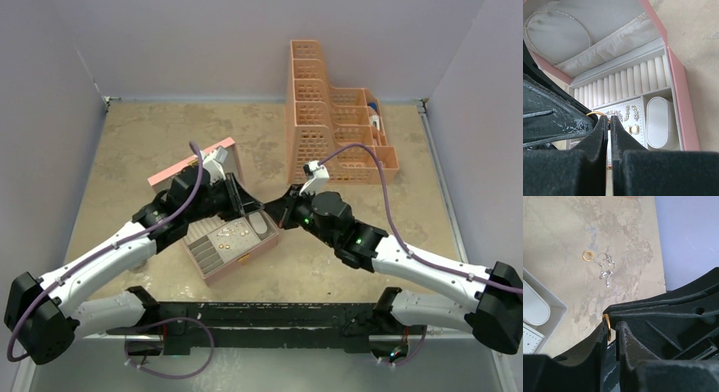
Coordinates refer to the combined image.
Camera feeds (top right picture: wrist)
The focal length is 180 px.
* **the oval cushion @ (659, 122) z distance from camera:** 245 millimeters
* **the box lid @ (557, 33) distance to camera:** 288 millimeters
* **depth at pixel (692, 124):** 282 millimeters
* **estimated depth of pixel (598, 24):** 272 millimeters
